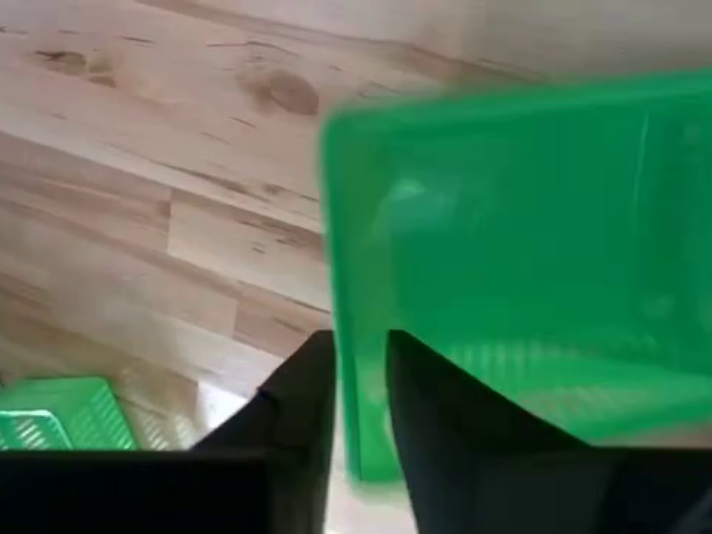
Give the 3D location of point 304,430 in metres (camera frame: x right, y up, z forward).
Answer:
(-0.007, -0.021, 0.061)

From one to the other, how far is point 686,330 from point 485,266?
0.095 metres

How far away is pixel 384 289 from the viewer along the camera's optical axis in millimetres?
238

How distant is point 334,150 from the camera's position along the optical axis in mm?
213

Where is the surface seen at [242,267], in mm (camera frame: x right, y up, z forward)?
(-67, 0, 278)

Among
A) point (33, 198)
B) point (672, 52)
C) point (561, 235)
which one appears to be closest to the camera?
point (672, 52)

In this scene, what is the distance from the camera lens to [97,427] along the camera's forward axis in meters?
0.328

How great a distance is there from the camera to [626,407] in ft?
0.811

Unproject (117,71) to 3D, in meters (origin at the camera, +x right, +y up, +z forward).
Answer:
(-0.126, 0.104, 0.246)

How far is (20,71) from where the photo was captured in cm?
26.0

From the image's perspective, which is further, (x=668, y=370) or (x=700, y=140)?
(x=668, y=370)

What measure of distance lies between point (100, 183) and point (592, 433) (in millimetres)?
300

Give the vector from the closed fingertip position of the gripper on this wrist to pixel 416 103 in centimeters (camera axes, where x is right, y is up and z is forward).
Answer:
(2.4, 9.2, 10.4)

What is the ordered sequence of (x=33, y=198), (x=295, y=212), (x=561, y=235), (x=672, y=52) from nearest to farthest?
(x=672, y=52), (x=561, y=235), (x=295, y=212), (x=33, y=198)

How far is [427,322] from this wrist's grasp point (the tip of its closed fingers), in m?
0.136

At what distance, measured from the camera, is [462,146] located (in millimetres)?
211

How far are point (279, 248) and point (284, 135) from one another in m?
0.062

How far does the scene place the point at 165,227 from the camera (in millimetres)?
278

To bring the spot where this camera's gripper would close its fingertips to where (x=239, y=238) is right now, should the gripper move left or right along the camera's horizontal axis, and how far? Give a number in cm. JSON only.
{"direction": "left", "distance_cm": 6.9}

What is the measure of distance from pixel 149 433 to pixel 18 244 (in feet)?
0.551

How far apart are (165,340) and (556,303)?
0.239 meters

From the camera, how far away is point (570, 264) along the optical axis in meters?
0.229

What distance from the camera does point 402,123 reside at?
0.210 m

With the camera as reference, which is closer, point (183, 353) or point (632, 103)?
point (632, 103)

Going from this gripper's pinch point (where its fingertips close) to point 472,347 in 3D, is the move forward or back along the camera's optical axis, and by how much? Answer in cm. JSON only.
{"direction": "forward", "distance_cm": 13.4}

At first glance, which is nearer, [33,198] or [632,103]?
[632,103]

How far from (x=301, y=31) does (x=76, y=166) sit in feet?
0.530
